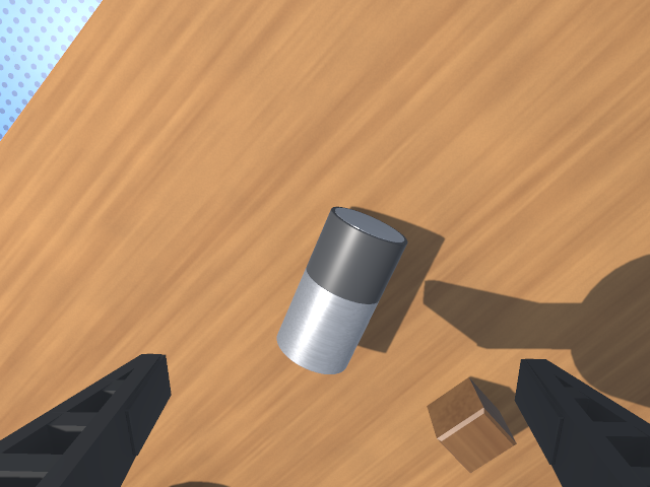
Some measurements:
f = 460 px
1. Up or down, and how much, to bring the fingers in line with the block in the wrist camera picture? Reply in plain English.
Seen from the wrist camera, the block sits off the gripper axis vertically, at 7.7 centimetres down.
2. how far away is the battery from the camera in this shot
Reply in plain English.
In this image, the depth of the battery is roughly 17.1 centimetres.
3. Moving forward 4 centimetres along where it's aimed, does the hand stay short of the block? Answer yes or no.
Yes.
